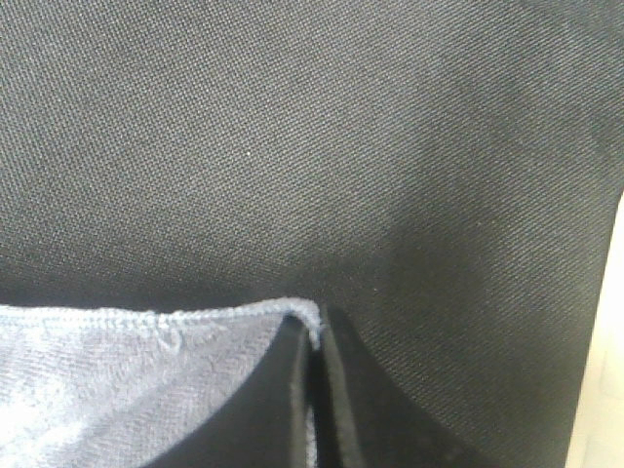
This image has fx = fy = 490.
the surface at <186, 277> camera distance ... 18 cm
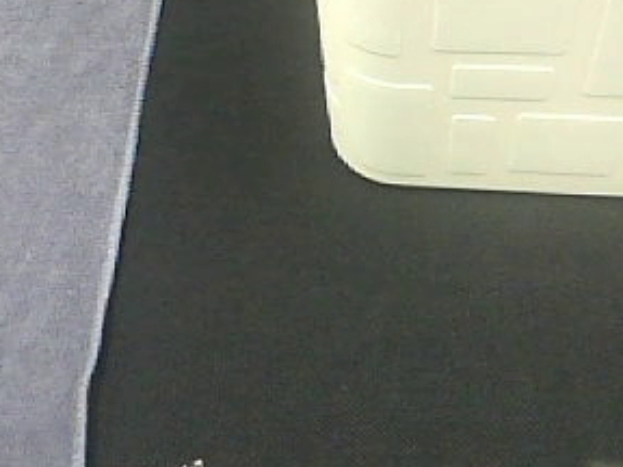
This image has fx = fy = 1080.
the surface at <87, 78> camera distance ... 51 cm
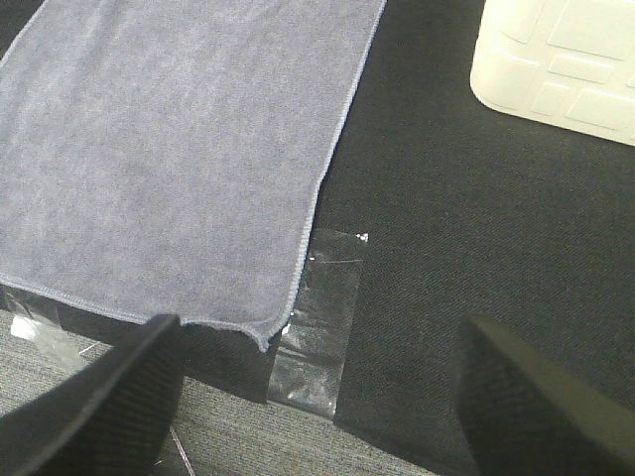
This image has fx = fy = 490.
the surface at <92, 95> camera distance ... 42 cm
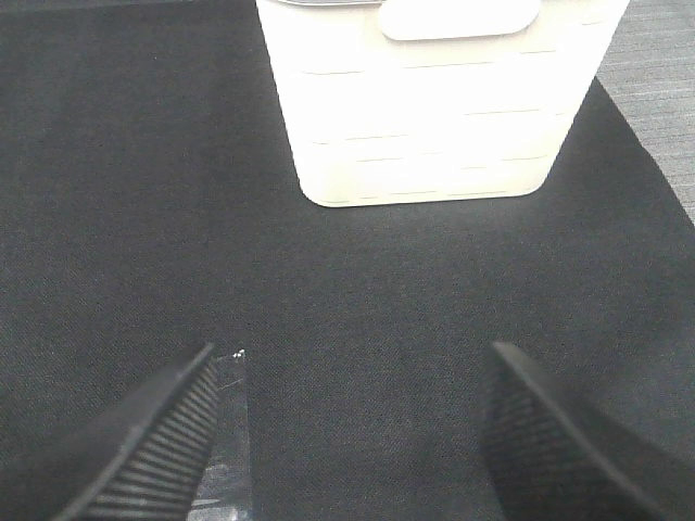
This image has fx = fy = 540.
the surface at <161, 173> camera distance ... 49 cm
